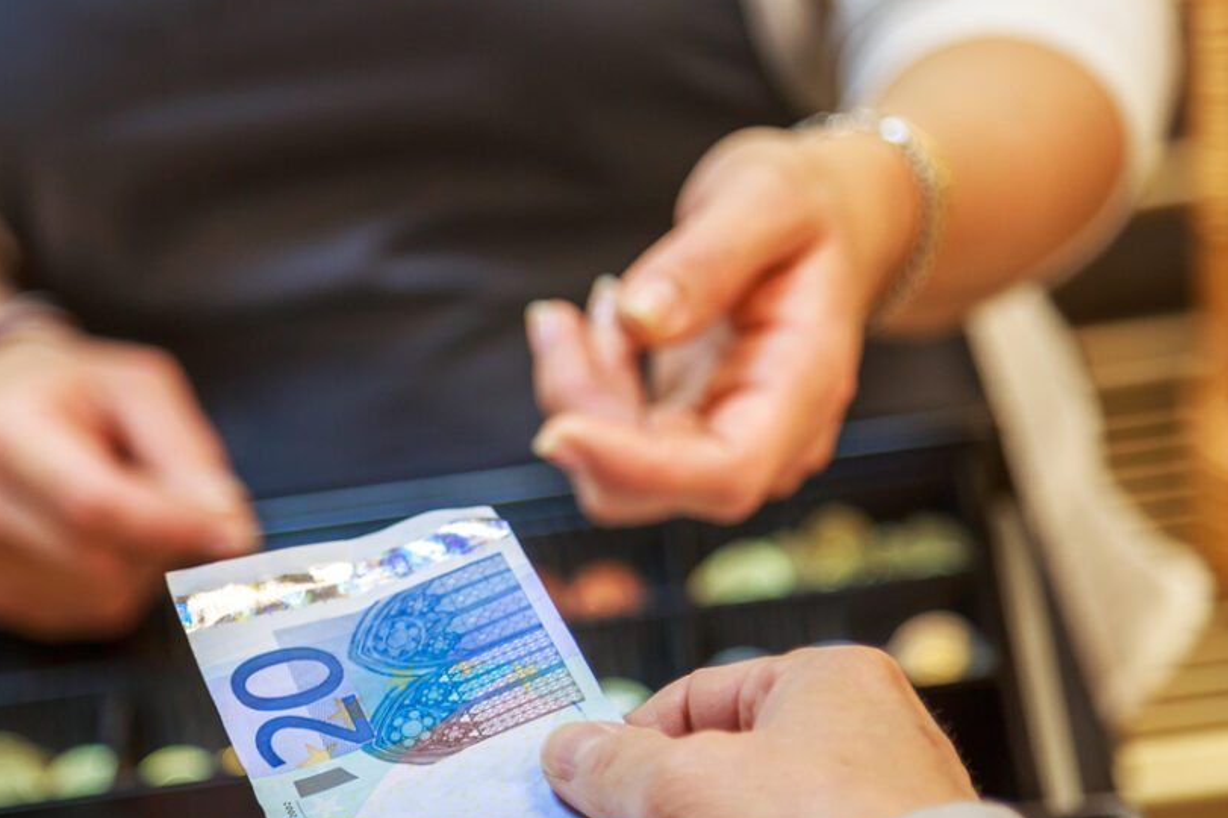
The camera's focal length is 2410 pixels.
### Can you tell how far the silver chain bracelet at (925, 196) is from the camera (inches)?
About 30.3 in.

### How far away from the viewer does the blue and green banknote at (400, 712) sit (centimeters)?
About 51.4 cm.

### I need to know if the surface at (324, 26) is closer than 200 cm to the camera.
Yes.

